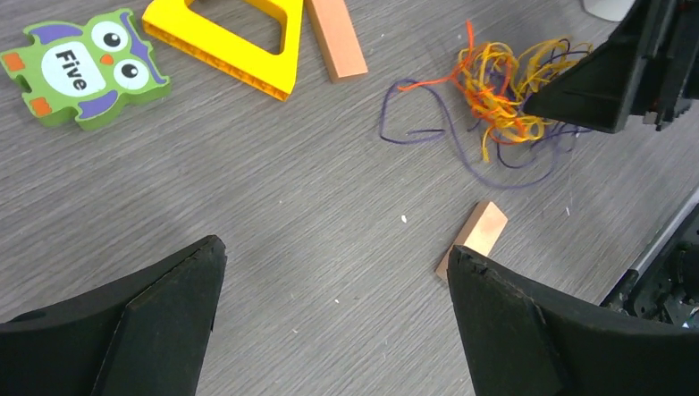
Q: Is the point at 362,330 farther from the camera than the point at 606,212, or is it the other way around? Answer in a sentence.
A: I'd go with the point at 606,212.
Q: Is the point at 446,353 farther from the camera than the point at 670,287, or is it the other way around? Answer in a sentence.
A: I'd go with the point at 670,287.
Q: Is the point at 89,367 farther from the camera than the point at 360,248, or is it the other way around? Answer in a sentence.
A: I'd go with the point at 360,248.
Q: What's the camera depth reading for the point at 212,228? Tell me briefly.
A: Close to 23.9 cm.
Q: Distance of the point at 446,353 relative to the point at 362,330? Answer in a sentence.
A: My estimate is 7.6 cm.
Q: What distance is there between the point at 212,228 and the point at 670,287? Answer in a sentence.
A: The distance is about 46.7 cm.
